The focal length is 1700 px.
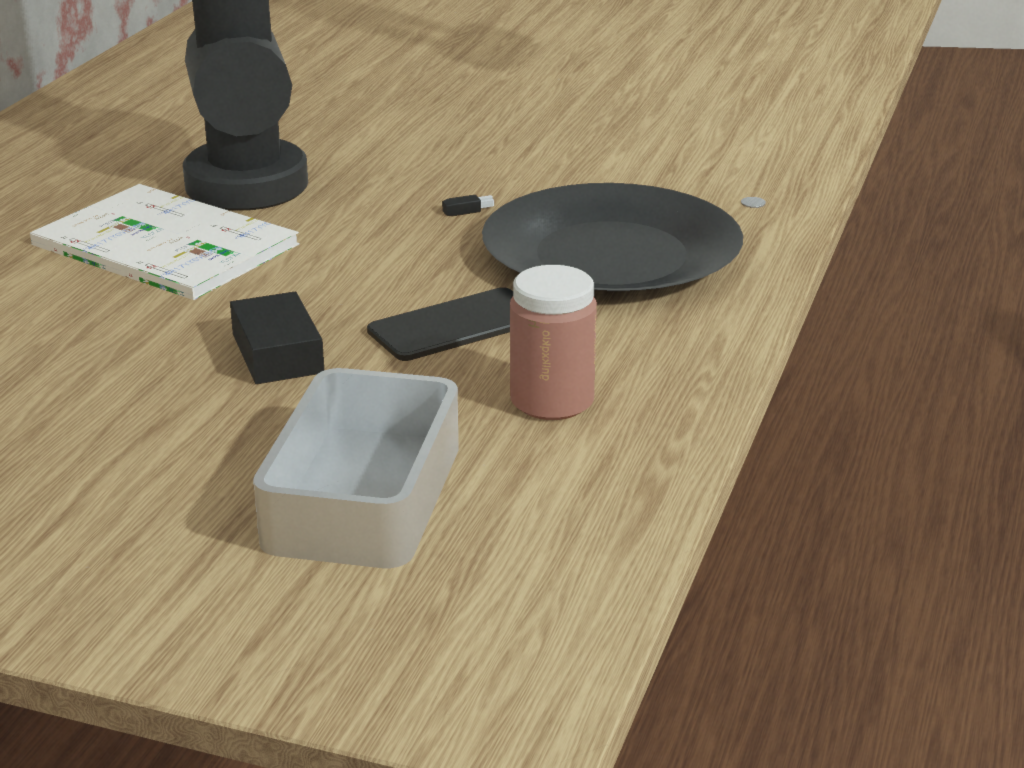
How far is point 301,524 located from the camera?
1.208m

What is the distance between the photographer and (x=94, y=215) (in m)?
1.726

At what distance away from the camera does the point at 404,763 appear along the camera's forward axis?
1035 mm

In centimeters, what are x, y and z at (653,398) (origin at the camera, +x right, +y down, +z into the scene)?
(11.9, 1.2, 142.4)

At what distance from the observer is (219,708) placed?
42.53 inches

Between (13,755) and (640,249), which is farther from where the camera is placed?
(13,755)

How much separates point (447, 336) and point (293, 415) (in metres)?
0.248

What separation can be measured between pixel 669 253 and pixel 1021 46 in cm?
318.4

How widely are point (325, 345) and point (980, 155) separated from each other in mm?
2694

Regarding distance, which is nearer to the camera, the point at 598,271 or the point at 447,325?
the point at 447,325

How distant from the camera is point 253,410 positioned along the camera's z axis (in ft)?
4.621

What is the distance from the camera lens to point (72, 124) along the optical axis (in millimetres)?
1989

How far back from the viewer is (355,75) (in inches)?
84.18

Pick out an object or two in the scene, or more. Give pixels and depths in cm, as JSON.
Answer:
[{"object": "bin", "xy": [360, 457], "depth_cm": 133.8}, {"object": "plug", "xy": [466, 204], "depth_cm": 175.2}]

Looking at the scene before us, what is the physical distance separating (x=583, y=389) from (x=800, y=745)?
0.922 metres

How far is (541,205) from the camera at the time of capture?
173.6 cm

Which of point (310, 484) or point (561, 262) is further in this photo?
point (561, 262)

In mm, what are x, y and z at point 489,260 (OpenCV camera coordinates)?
(-22, -121, 1661)
